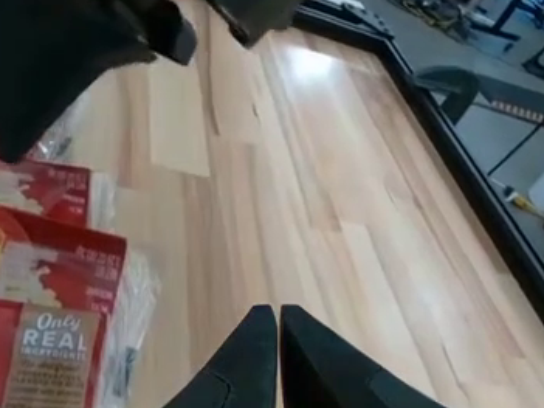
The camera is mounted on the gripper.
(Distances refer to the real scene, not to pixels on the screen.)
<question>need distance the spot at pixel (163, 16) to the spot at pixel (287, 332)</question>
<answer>approx 19.4 centimeters</answer>
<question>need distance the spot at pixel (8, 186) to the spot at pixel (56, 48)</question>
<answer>approx 9.0 centimeters</answer>
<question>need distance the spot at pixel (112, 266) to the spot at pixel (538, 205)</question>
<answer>approx 254.5 centimeters</answer>
